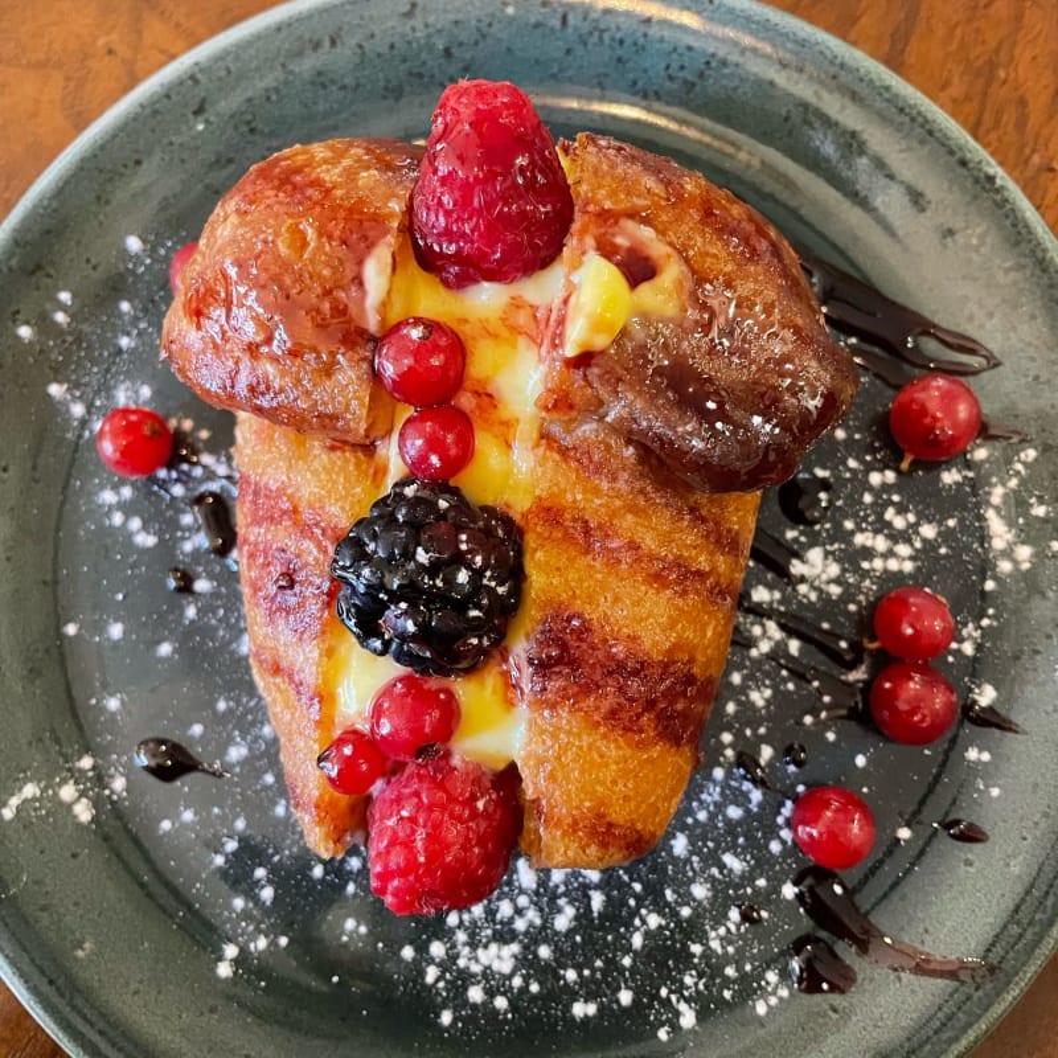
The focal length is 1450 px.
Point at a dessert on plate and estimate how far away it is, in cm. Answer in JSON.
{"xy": [493, 478], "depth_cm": 20.9}
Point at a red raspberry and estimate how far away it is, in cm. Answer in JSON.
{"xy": [488, 189], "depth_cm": 19.6}
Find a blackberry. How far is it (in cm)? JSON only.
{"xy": [429, 578], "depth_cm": 19.3}
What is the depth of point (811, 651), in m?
0.238
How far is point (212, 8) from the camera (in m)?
0.256
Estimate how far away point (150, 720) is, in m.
0.240
